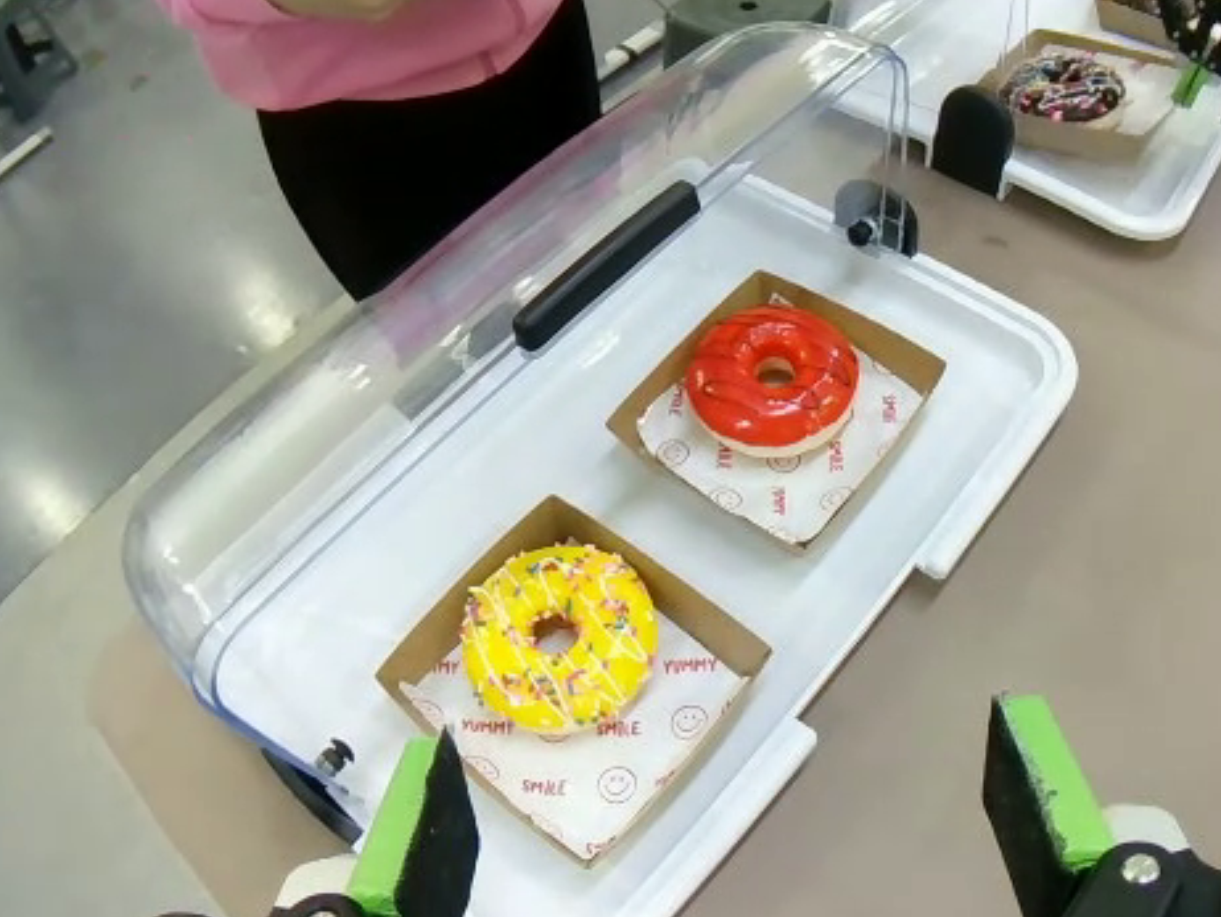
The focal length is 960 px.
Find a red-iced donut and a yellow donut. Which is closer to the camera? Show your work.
Red-iced donut: at (773, 371), depth ~ 51.9 cm
Yellow donut: at (585, 587), depth ~ 44.3 cm
Comparison: 44.3 < 51.9
Closer: yellow donut
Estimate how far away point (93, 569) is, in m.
1.517
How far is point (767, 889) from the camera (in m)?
0.397
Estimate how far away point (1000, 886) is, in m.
0.389
